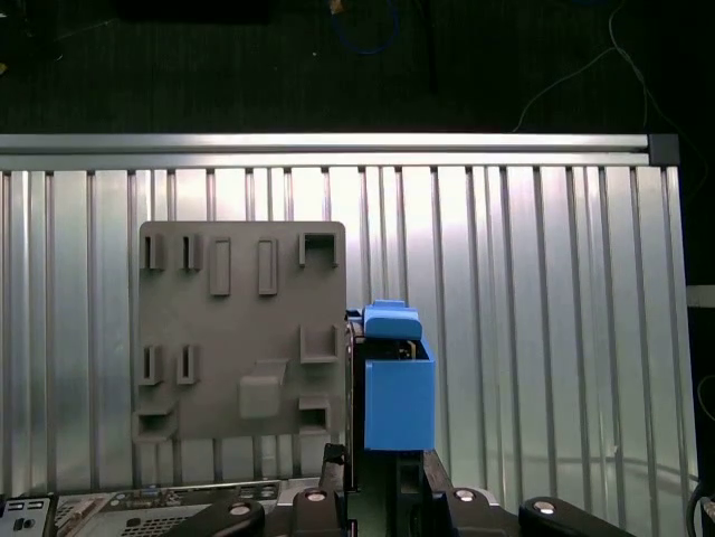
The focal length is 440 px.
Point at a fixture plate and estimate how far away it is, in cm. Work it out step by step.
Location: (240, 329)
Endpoints: (239, 222), (239, 436)
Span in the image = 436 - 222 = 214 px
Actual span ~ 21.6 cm
Distance = focal length * actual span / span in the image = 440 * 21.6 / 214 = 44.4 cm
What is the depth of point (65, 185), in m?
0.440
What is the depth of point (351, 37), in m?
1.303
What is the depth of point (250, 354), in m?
0.445
